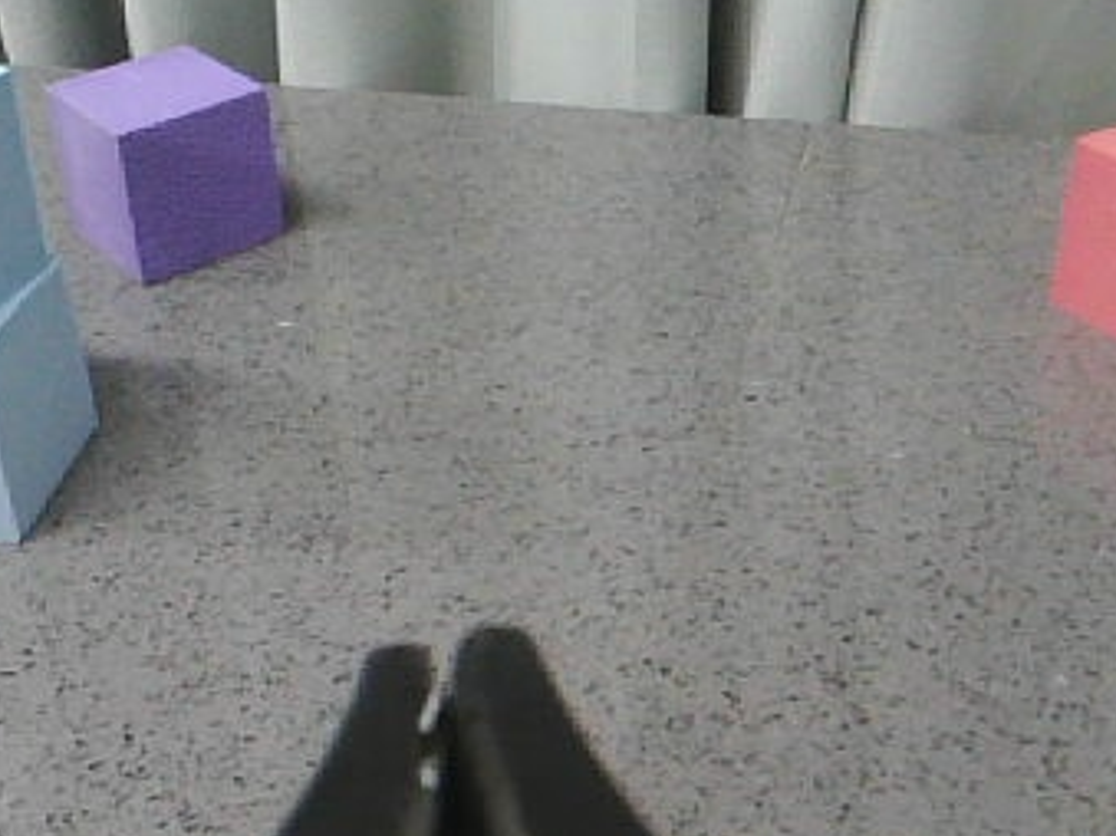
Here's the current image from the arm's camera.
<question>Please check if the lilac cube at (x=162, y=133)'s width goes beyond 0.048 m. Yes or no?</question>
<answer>Yes.</answer>
